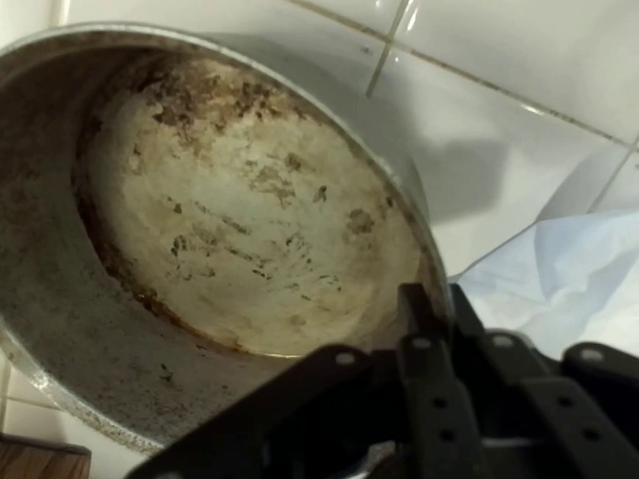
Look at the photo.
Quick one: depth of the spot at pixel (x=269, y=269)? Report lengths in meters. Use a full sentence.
The camera sees the spot at pixel (x=269, y=269) at a depth of 0.212 m.

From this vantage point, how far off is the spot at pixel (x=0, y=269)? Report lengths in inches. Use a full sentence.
The spot at pixel (x=0, y=269) lies at roughly 7.1 in from the camera.

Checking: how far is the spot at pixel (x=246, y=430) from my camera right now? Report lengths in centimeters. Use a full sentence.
From where the picture was taken, the spot at pixel (x=246, y=430) is about 9.7 cm away.

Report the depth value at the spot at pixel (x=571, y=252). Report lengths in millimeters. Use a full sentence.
The estimated depth of the spot at pixel (x=571, y=252) from the camera is 230 mm.

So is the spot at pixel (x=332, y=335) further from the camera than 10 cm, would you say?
yes

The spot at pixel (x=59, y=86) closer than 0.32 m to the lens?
yes

